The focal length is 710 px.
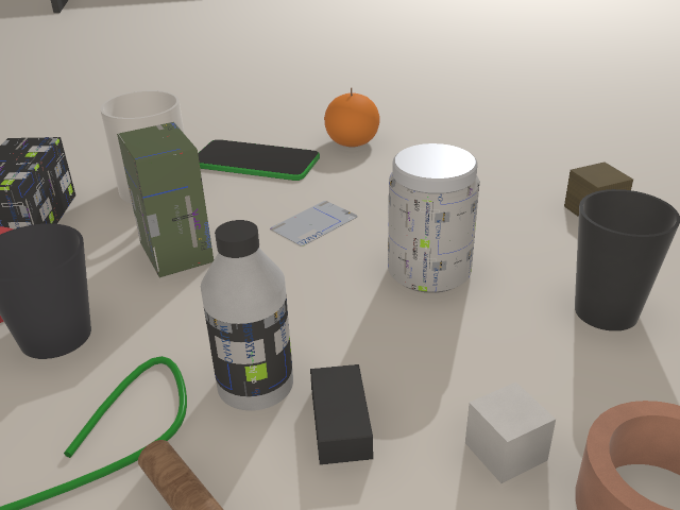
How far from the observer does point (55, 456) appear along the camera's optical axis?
1.685 ft

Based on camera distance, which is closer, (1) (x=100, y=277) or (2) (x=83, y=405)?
(2) (x=83, y=405)

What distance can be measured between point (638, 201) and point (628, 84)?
0.59 m

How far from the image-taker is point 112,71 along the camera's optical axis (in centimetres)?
123.6

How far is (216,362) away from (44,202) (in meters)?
0.35

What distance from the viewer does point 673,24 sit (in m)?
1.38

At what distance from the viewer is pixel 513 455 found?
47.2 centimetres

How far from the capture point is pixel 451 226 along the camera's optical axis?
62.3 centimetres

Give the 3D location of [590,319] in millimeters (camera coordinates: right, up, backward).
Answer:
(219, -56, -618)

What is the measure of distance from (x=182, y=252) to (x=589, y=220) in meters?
0.38

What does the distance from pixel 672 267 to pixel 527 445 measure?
1.043 ft

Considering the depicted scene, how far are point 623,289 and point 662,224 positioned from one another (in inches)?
2.63

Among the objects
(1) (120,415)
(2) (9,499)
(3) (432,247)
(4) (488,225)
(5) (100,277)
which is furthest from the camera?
(4) (488,225)

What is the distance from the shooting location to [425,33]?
54.32 inches

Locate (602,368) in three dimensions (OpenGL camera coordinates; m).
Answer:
(0.215, -0.092, -0.576)

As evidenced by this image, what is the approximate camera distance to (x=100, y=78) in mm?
1210

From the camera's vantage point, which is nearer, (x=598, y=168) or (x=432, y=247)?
(x=432, y=247)

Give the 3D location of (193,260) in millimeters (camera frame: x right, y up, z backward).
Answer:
(-147, -6, -709)

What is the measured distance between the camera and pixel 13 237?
60.7 centimetres

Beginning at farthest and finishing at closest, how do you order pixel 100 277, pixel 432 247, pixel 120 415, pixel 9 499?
1. pixel 100 277
2. pixel 432 247
3. pixel 120 415
4. pixel 9 499

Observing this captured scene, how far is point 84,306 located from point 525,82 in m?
0.81

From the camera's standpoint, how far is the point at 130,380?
0.57 m

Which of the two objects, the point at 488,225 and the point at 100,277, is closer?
the point at 100,277
